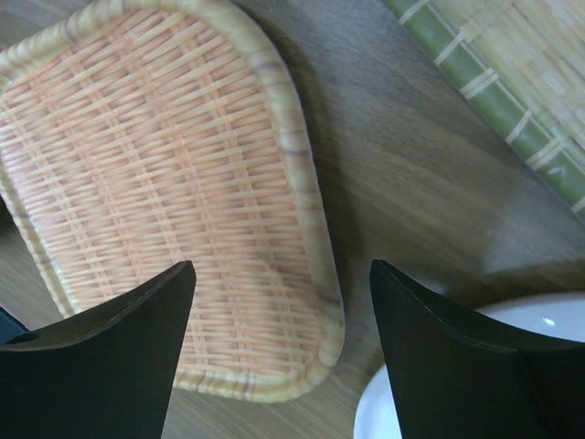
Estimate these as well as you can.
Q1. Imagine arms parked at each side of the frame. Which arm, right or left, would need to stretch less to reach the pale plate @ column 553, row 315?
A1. Right

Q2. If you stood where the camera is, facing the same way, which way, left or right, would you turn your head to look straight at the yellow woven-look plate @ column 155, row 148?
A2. Left

